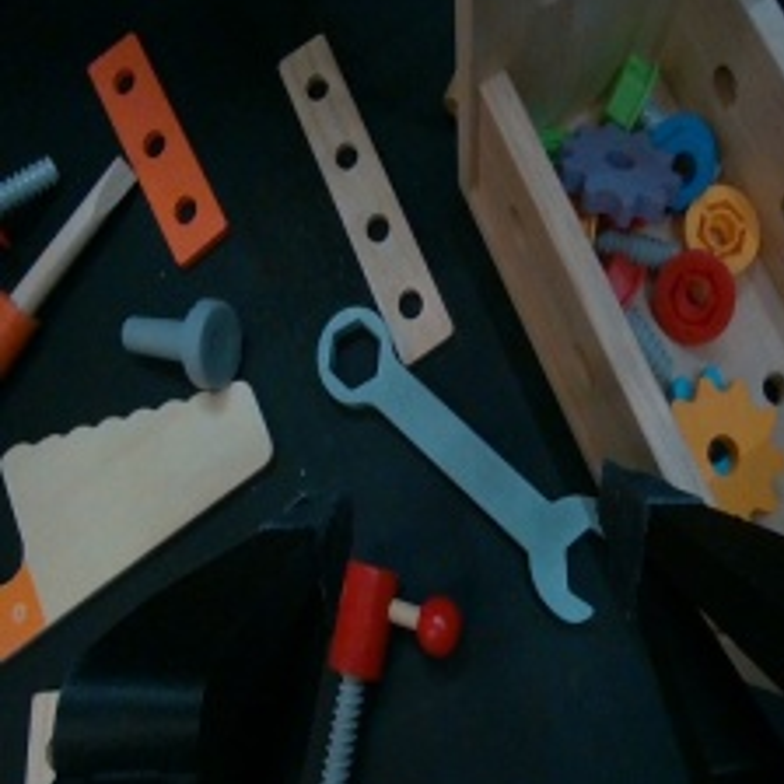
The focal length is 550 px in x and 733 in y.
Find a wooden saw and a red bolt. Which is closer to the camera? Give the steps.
Wooden saw: at (124, 495), depth: about 25.8 cm
Red bolt: at (369, 652), depth: about 22.4 cm
Comparison: 22.4 < 25.8
Answer: red bolt
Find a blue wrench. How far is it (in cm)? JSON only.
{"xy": [456, 442], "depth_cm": 25.5}
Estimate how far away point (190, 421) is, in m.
0.26
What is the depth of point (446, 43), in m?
0.29
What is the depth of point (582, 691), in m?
0.24
